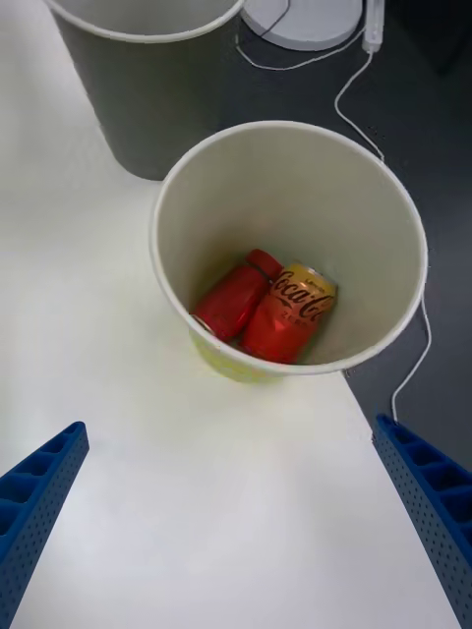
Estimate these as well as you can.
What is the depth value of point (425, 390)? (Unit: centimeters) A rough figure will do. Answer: 50cm
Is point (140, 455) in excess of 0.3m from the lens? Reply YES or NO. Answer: YES
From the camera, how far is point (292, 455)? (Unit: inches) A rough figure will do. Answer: 18in
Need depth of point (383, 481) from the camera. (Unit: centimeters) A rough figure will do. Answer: 45cm
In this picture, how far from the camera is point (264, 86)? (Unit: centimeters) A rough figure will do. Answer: 64cm
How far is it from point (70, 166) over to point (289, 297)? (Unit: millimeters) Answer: 383mm
